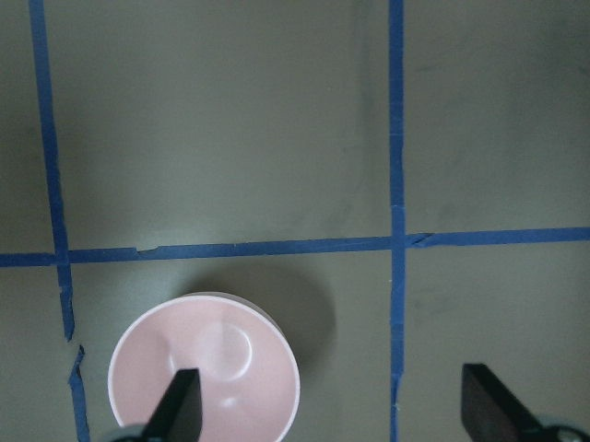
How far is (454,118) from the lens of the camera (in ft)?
0.97

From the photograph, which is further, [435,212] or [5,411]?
[5,411]

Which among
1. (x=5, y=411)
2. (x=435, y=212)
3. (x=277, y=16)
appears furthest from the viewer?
(x=5, y=411)

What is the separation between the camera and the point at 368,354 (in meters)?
0.32

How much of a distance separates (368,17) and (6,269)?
311 millimetres

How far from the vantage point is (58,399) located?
0.33 metres

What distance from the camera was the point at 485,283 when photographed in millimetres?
312

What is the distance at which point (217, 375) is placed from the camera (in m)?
0.32

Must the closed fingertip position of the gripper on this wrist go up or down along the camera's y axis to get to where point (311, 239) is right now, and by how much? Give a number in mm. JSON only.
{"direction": "up", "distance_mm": 45}

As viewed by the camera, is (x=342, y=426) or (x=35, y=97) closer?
(x=35, y=97)

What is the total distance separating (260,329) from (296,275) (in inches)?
1.79

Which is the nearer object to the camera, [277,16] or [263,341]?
[277,16]

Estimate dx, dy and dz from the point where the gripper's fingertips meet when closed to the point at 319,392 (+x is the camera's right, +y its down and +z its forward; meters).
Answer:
(0.005, 0.072, 0.166)

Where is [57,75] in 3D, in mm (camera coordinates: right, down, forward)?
(-162, -100, 290)

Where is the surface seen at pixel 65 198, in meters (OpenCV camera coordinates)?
(-0.163, -0.017, 0.303)

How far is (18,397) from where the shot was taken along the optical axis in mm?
325

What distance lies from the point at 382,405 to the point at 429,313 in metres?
0.08

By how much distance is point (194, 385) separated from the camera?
136 mm

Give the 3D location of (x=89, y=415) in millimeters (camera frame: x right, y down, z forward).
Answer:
(-159, 149, 329)

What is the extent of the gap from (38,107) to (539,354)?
15.84 inches

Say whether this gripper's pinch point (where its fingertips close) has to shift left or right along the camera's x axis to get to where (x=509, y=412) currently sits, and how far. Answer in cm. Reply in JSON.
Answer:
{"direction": "right", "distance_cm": 4.5}

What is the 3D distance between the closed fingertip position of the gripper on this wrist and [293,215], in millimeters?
158

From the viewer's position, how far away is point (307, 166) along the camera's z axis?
0.30m

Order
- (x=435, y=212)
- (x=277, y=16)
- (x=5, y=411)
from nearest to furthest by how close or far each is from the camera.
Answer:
(x=277, y=16), (x=435, y=212), (x=5, y=411)

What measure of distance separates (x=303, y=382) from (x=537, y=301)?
0.18m

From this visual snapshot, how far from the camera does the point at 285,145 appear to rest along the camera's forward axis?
0.975 ft

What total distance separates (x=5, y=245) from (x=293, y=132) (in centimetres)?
22.2
